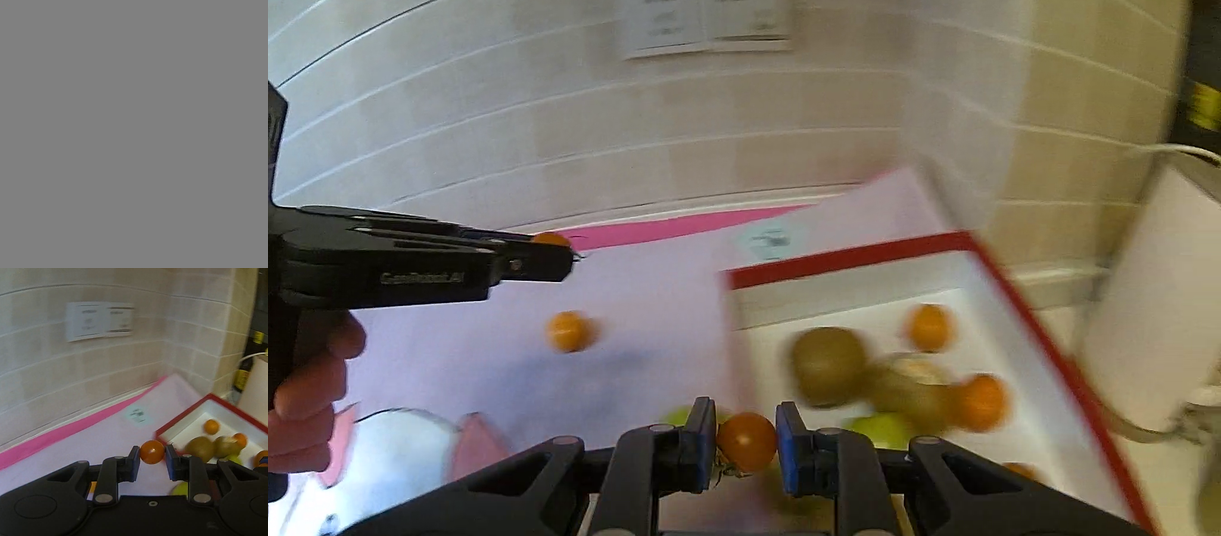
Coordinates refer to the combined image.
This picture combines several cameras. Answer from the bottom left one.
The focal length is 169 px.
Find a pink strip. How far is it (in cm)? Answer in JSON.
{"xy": [46, 440], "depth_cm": 31.4}
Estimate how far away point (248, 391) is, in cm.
48.7
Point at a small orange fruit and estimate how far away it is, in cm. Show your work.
Pixel: (152, 452)
Edge pixels: (152, 440), (152, 464)
Size in the image = 464 - 440 = 24 px
Actual size ≈ 2.1 cm
Depth = focal length · actual size / size in the image = 169 · 2.1 / 24 = 14.8 cm
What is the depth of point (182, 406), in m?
0.48
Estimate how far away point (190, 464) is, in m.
0.09
